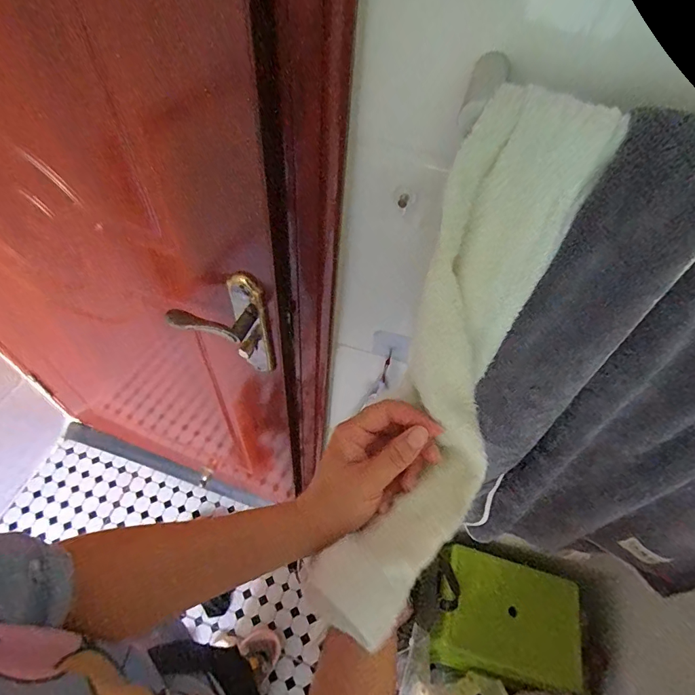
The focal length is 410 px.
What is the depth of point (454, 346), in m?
0.23
